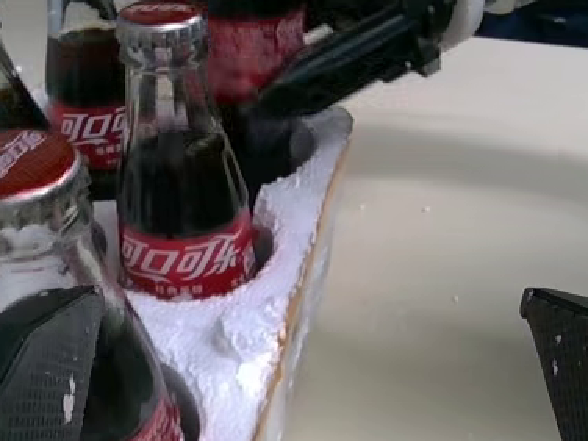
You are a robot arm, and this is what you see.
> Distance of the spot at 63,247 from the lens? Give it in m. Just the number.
0.124
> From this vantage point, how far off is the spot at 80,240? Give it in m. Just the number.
0.128
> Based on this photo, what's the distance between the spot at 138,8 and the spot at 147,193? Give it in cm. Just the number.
5.7
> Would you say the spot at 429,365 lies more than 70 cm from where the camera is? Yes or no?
no
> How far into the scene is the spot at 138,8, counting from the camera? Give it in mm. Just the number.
190
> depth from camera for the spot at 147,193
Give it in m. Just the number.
0.201
